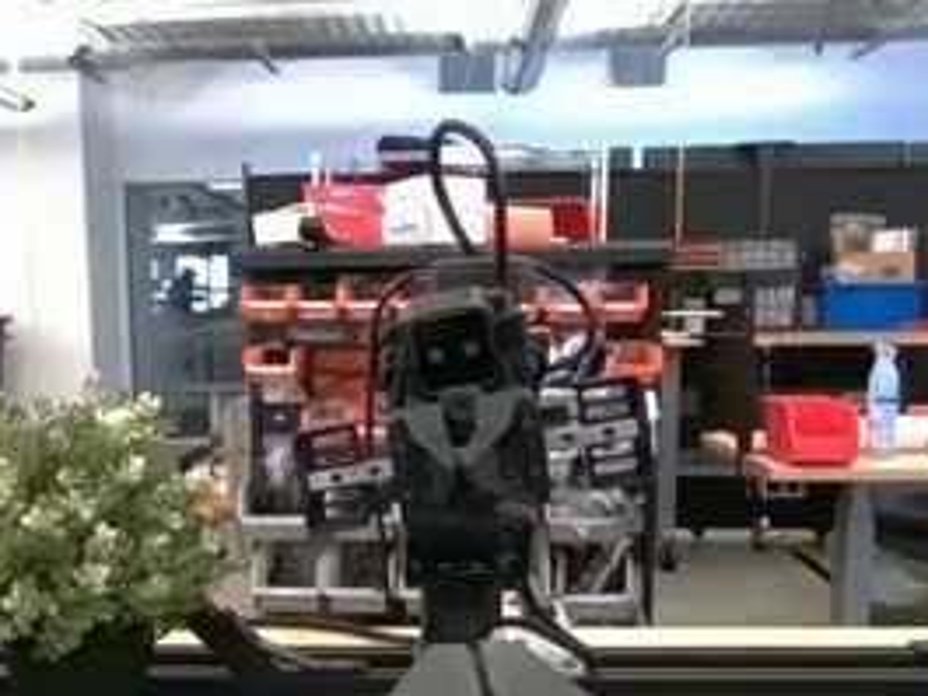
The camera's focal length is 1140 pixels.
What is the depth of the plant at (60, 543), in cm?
62.4
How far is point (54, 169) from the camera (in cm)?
492.5
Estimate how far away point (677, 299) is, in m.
2.332
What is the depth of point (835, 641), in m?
0.775
